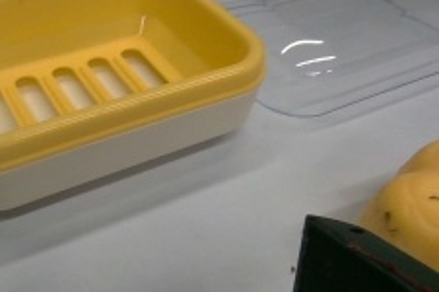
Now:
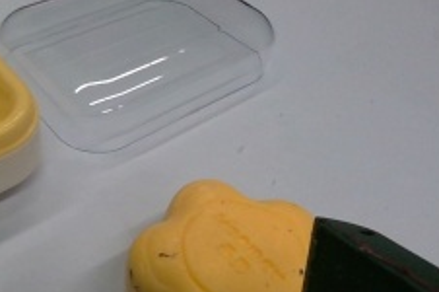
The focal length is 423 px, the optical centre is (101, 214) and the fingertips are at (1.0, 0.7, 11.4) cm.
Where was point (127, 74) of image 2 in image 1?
[329, 43]
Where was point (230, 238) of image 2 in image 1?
out of view
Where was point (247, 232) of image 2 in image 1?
out of view
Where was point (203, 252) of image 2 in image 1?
out of view
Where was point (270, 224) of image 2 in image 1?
out of view
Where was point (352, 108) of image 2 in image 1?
out of view
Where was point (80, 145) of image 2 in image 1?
[280, 106]
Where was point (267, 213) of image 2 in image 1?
out of view
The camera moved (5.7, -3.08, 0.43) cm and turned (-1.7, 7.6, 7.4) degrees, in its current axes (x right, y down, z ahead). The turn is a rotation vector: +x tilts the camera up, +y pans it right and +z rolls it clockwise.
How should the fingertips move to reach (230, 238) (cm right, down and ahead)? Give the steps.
Match in image 1: out of view, so can't triangulate
Estimated depth ≈ 12.6 cm
Right of the camera = (x − centre x) × depth / focal length = (230 − 101) × 12.6 / 423 = 3.8 cm
Down from the camera = (y − centre y) × depth / focal length = (238 − 214) × 12.6 / 423 = 0.7 cm
From the fingertips = (right, down, depth) − fingertips = (3.8, 0.7, 12.6) − (1.0, 0.7, 11.4) = (2.8, 0.0, 1.2) cm
Between the fingers? maybe
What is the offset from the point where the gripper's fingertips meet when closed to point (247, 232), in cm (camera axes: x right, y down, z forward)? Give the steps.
Match in image 1: out of view, so can't triangulate
Estimated depth ≈ 12.7 cm
Right of the camera = (x − centre x) × depth / focal length = (247 − 101) × 12.7 / 423 = 4.4 cm
Down from the camera = (y − centre y) × depth / focal length = (232 − 214) × 12.7 / 423 = 0.5 cm
From the fingertips = (right, down, depth) − fingertips = (4.4, 0.5, 12.7) − (1.0, 0.7, 11.4) = (3.4, -0.2, 1.3) cm
Between the fingers? maybe
